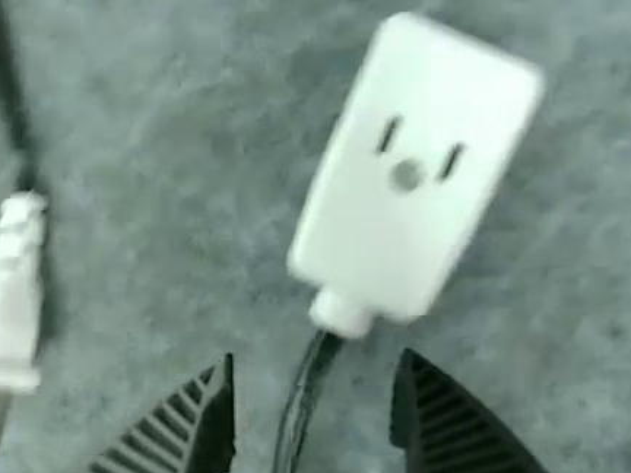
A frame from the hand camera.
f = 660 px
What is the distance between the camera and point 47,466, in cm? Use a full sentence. Point 47,466 sits 13.2 centimeters from the camera.
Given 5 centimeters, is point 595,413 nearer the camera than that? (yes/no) no
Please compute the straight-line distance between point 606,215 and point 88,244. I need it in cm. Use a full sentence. In the real scene, point 606,215 and point 88,244 are separated by 9.8 centimeters, point to point.
